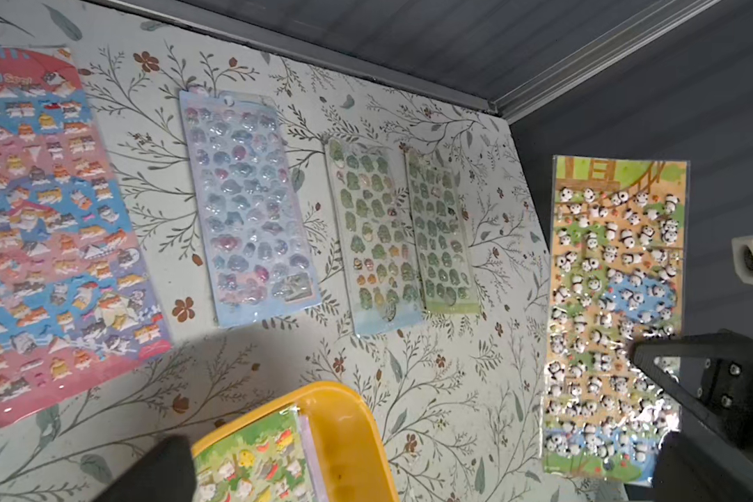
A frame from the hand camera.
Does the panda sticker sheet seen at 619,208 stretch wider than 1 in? Yes.
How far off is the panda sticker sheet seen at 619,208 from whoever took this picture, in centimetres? 34.0 cm.
